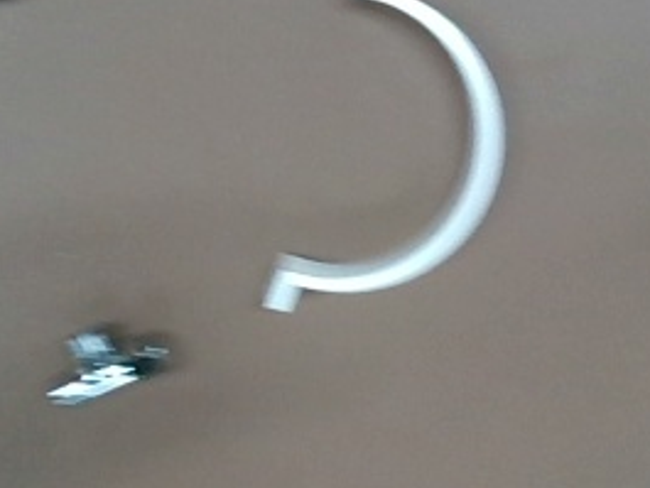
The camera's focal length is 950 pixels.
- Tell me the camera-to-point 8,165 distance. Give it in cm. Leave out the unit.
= 50.8
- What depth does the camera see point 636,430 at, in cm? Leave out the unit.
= 54.9
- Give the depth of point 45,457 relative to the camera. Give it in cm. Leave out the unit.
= 55.0
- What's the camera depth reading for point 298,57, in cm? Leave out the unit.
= 49.6
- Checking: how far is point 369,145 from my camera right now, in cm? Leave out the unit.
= 50.8
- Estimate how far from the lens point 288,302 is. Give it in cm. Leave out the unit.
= 51.4
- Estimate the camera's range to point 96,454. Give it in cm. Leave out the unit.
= 54.9
